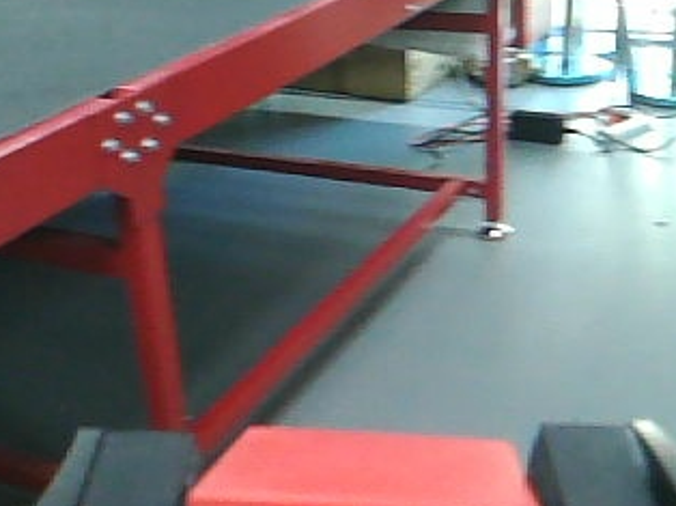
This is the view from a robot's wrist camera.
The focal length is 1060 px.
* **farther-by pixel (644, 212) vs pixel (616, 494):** 266 centimeters
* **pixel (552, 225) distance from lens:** 273 centimeters
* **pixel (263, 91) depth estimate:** 159 centimeters
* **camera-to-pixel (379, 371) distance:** 212 centimeters
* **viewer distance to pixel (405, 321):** 230 centimeters
